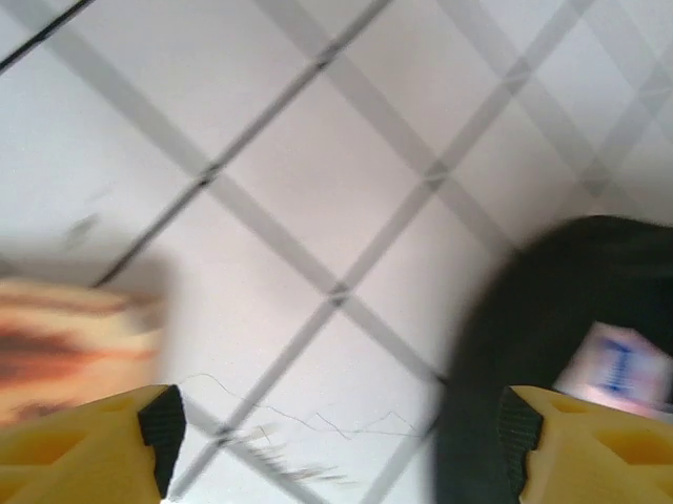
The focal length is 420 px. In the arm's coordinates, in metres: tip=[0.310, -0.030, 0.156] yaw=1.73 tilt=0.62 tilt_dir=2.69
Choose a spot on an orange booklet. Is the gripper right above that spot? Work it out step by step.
Orange booklet: at (78, 345)
Where the gripper would land: (238, 325)
Gap right in the image ≈ -0.073 m
Gap up in the image ≈ -0.003 m
Image right, in the arm's axes = (cos(yaw), sin(yaw)) = (cos(1.73), sin(1.73)) = (-0.159, 0.987)
Image up, in the arm's axes = (-sin(yaw), cos(yaw)) = (-0.987, -0.159)
Move = gap right * image right + gap up * image up = -0.073 * (-0.159, 0.987) + (-0.003) * (-0.987, -0.159) = (0.015, -0.072) m
Goal = tip + move = (0.310, -0.030) + (0.015, -0.072) = (0.325, -0.102) m
Distance to move = sqrt(0.015^2 + (-0.072)^2) = 0.074 m
Lined up (within 0.02 m)? 0.074 >= 0.02, so no
